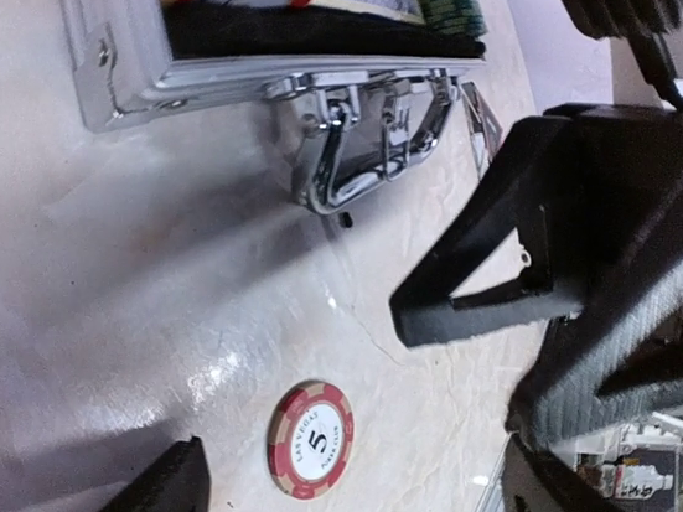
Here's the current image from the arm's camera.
### Where in the image do you see the case handle, and how far from the camera (in inches)? Not visible? Then just say 'N/A'.
column 358, row 154, 5.9 inches

### How far does the camera sit from the point at column 625, row 306 in inches? Just the number.
2.5

